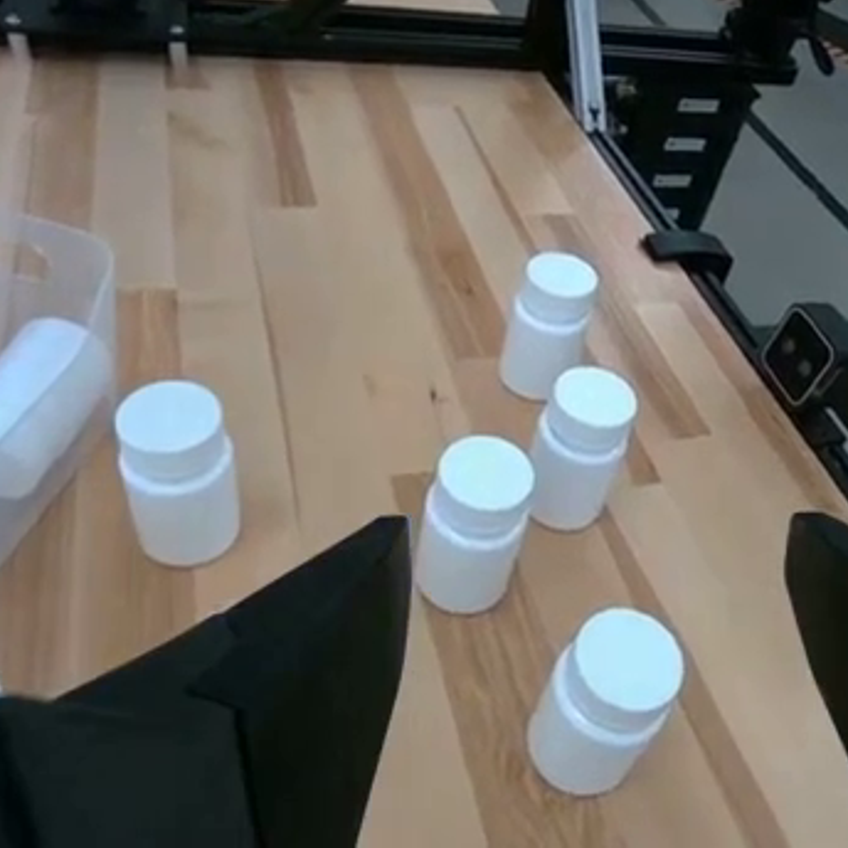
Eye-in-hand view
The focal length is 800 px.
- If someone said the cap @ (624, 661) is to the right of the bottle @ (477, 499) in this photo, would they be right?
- Yes.
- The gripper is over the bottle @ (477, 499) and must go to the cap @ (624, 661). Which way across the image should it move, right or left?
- Right.
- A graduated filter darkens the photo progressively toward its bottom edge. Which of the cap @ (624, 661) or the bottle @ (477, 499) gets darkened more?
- The cap.
